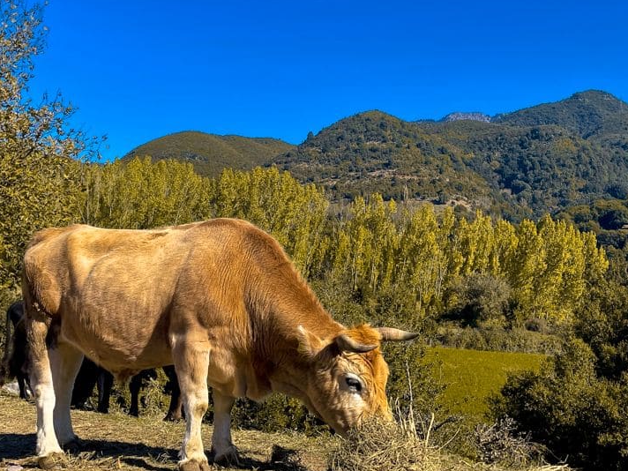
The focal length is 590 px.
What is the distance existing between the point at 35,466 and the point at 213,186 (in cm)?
6681

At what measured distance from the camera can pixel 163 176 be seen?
64.8 metres

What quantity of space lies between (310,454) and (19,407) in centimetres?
514

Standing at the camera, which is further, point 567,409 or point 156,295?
point 567,409

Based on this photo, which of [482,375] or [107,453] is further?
[482,375]

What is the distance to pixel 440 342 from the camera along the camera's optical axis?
175 ft

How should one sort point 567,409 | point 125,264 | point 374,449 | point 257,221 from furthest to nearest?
point 257,221 > point 567,409 > point 125,264 > point 374,449

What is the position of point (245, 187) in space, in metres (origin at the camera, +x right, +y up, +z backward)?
(-7.92, 5.58, -68.54)

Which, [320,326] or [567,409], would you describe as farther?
[567,409]

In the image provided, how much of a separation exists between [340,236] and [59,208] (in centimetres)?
5441

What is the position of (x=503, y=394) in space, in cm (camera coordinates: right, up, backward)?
(544, -457, -1729)

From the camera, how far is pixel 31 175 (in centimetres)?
1471

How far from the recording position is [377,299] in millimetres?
27842

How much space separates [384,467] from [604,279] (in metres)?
16.9

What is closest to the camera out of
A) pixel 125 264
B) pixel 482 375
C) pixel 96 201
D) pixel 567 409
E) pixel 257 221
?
pixel 125 264

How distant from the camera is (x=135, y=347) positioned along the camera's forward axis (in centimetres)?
615

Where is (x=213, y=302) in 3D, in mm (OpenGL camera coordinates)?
(-998, -661, -5942)

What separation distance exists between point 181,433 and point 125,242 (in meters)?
2.81

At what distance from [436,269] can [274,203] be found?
65.2 ft

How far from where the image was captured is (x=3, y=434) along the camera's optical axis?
24.9 ft

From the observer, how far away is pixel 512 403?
16.5 m

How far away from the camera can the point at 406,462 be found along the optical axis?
523cm

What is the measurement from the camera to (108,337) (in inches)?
244
